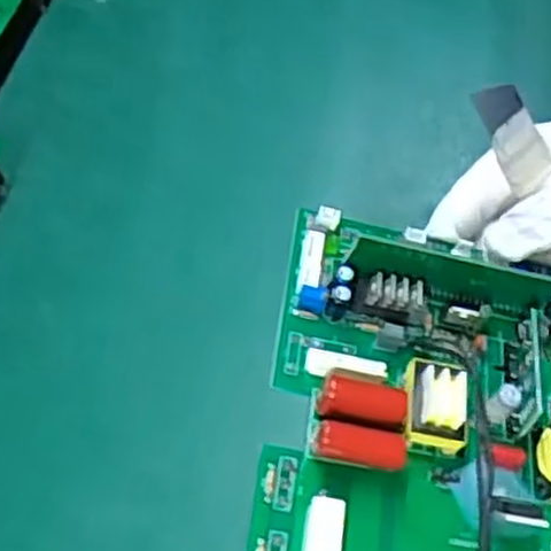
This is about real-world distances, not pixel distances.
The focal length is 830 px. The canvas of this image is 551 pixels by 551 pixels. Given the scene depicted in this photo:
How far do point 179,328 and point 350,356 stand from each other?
13.9 cm

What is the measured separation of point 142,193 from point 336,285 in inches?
7.49

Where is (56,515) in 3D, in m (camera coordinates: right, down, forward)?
(-0.089, 0.098, 0.368)

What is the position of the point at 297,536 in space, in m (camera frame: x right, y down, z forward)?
(0.008, 0.079, 0.262)

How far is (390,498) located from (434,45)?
299 mm

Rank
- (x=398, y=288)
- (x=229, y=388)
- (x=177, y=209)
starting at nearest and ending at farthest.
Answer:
(x=398, y=288), (x=229, y=388), (x=177, y=209)

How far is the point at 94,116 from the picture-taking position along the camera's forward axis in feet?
1.58

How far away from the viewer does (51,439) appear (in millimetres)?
389

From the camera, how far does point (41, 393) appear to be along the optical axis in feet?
1.32

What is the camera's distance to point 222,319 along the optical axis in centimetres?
40.9

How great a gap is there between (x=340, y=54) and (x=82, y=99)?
0.502ft

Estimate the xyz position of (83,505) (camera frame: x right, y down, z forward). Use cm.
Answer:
(-7.8, 9.5, 36.9)

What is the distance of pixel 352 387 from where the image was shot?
0.882 ft

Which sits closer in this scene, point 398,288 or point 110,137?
point 398,288

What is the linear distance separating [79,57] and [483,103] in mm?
291

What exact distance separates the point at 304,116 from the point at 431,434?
0.25 m

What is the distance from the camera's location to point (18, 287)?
435 millimetres

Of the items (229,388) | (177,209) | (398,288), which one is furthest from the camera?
(177,209)

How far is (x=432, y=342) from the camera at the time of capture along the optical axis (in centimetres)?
30.4

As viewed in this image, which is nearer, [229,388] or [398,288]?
[398,288]

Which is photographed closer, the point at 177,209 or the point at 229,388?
the point at 229,388

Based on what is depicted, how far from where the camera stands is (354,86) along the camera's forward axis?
1.576ft

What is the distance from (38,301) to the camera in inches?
16.91
